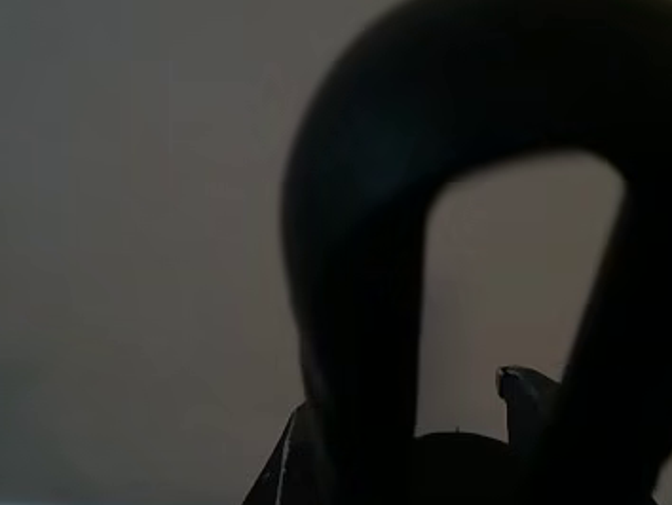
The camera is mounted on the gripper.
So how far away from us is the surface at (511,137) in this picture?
approx. 0.063 metres
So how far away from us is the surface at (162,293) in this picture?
approx. 0.483 metres
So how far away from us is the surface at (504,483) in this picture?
approx. 0.076 metres
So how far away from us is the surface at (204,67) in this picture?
approx. 0.354 metres
